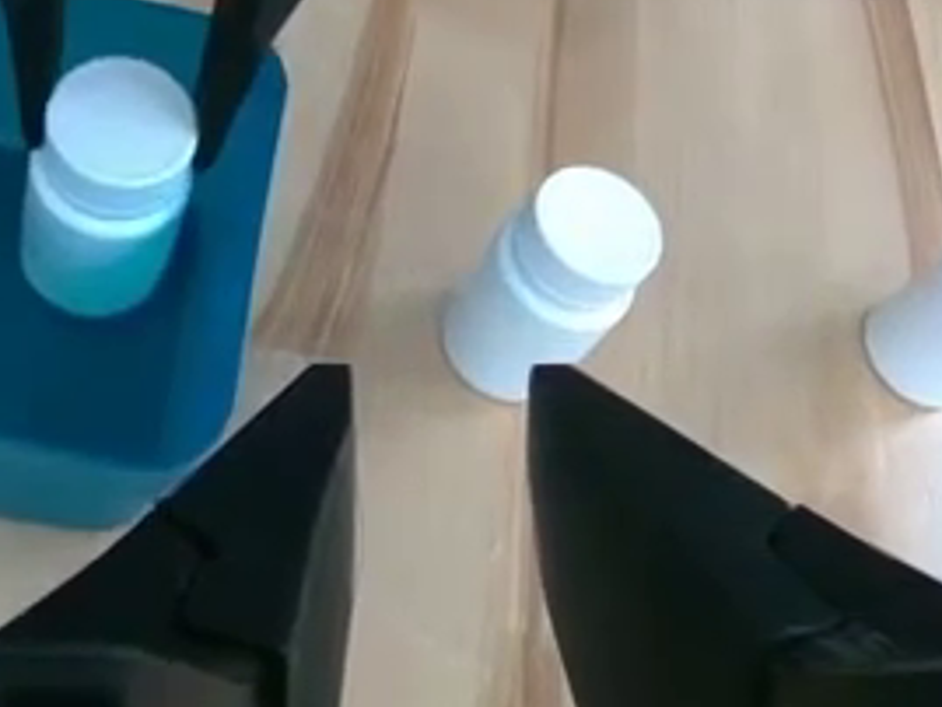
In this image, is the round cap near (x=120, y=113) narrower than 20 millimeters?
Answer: No
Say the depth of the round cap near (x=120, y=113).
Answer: Approximately 269 millimeters
